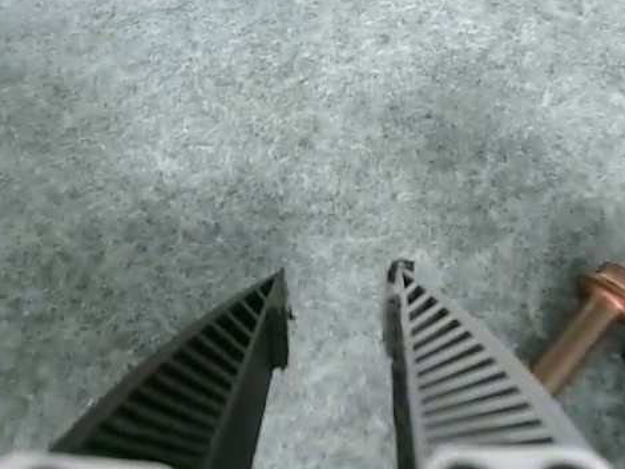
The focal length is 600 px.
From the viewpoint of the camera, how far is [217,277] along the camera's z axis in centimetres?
18.1

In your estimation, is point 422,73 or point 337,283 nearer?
point 337,283

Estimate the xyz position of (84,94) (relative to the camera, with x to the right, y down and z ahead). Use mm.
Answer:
(-77, -47, 202)

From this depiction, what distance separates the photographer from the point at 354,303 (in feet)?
0.585

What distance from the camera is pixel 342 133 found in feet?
0.649

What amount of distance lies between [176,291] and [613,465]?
13.0cm

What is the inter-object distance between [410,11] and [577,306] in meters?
0.117

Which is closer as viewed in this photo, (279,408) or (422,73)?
(279,408)

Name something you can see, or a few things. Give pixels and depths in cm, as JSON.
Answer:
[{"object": "bolt", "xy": [588, 320], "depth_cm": 16.5}]

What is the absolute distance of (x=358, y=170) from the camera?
0.193 metres

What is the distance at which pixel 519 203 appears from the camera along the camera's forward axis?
190 millimetres

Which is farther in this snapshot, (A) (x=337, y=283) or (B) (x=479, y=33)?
(B) (x=479, y=33)

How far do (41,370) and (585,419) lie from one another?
0.498ft

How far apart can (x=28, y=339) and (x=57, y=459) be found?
4.23 inches

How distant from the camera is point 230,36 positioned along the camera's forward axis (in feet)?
0.691

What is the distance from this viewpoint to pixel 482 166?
7.64 inches

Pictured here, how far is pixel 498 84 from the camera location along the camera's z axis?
205 millimetres

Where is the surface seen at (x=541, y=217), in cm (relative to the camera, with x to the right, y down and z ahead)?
(7.2, -0.5, 18.8)
